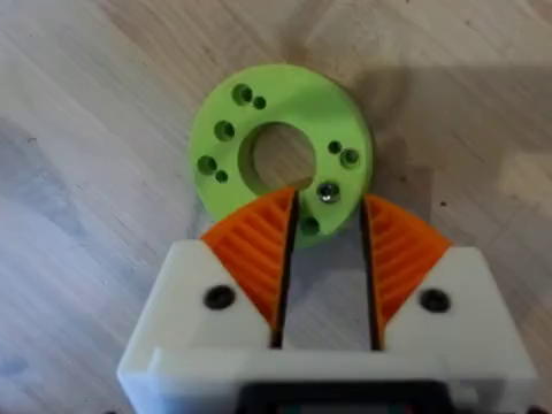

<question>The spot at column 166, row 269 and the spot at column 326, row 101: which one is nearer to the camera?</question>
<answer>The spot at column 166, row 269.</answer>
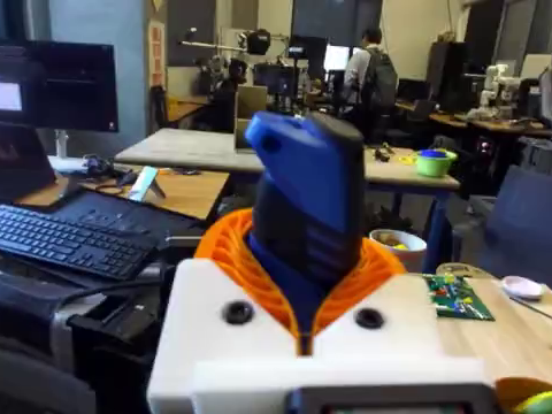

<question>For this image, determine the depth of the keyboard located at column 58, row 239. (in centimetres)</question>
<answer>91.5 centimeters.</answer>
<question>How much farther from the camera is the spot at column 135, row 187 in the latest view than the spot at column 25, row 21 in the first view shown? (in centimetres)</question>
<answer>113.0 centimeters.</answer>
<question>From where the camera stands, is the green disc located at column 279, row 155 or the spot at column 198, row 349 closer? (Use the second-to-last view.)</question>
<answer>The spot at column 198, row 349.</answer>
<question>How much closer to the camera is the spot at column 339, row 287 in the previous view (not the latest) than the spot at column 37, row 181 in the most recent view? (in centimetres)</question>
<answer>130.5 centimeters.</answer>
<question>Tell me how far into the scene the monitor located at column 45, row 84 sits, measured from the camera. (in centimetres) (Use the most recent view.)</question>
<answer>152.9 centimeters.</answer>
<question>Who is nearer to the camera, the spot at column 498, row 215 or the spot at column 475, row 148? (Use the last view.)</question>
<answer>The spot at column 498, row 215.</answer>
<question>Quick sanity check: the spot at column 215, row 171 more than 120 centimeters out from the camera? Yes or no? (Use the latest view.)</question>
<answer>Yes.</answer>
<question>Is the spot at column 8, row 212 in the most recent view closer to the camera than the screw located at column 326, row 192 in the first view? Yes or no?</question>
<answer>No.</answer>
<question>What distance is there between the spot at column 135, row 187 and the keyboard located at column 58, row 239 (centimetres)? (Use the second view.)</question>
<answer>46.6 centimeters.</answer>
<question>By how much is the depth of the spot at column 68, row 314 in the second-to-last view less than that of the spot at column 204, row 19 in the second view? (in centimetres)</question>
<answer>373.8 centimeters.</answer>
